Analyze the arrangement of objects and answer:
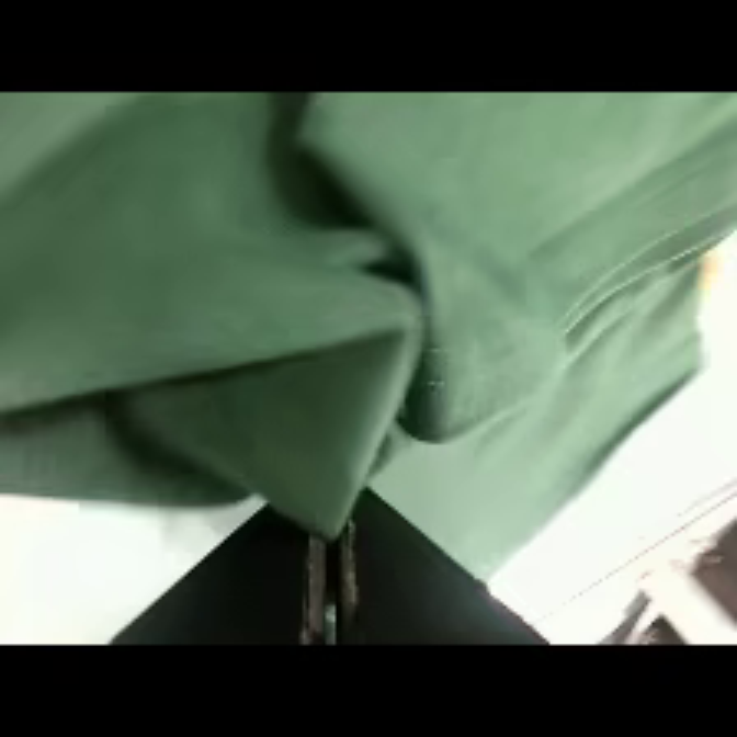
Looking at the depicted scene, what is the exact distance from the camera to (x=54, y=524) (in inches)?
6.62

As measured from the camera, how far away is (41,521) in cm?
16.5

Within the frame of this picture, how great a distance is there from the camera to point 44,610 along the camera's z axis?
181mm

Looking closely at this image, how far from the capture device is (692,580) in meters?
0.486

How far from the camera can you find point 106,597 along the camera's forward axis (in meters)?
0.191

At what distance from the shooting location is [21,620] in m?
0.178

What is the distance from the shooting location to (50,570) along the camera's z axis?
17.6cm
